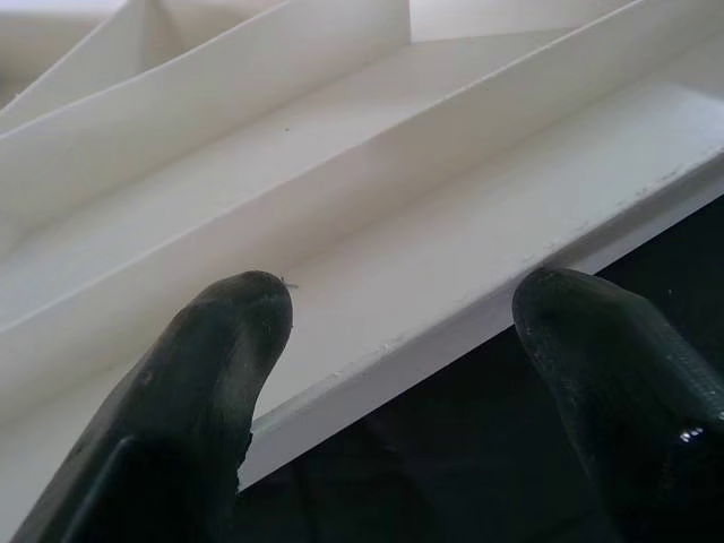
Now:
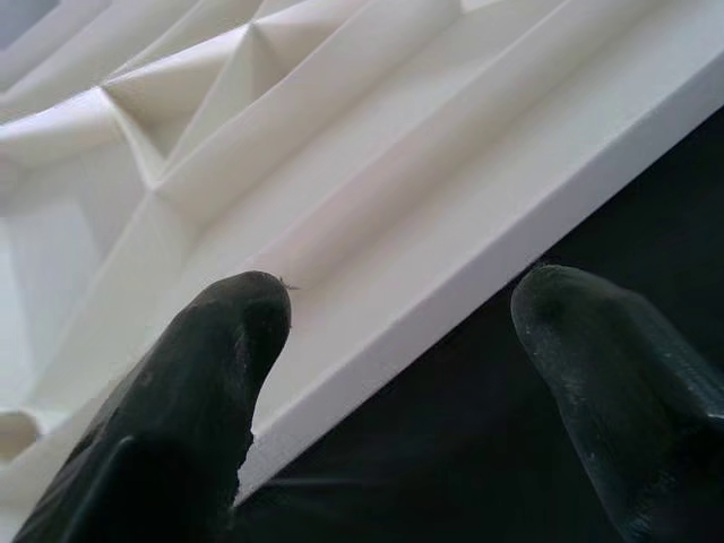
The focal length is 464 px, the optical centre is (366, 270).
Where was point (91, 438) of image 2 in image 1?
on the gripper
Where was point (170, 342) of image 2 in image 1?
on the gripper
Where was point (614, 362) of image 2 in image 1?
on the gripper
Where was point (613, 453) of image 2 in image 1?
on the gripper
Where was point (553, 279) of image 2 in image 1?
on the gripper
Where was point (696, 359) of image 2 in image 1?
on the gripper
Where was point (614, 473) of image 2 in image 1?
on the gripper
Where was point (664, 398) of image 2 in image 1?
on the gripper
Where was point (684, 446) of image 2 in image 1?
on the gripper
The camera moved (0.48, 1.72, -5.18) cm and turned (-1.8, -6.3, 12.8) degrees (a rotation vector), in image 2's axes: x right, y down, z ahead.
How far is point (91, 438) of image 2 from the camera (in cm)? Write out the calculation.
In image 1: it moves with the camera, so can't triangulate
Depth ~ 5.8 cm
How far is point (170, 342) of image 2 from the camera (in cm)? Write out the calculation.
In image 1: it moves with the camera, so can't triangulate
Depth ~ 6.8 cm
